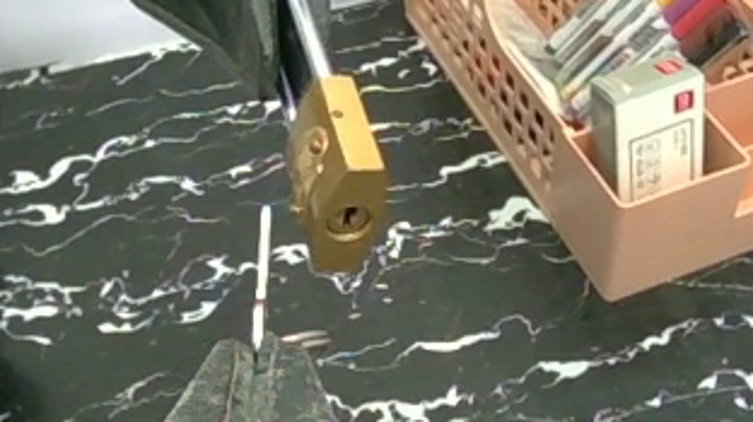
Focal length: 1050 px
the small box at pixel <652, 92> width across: 6.1 cm
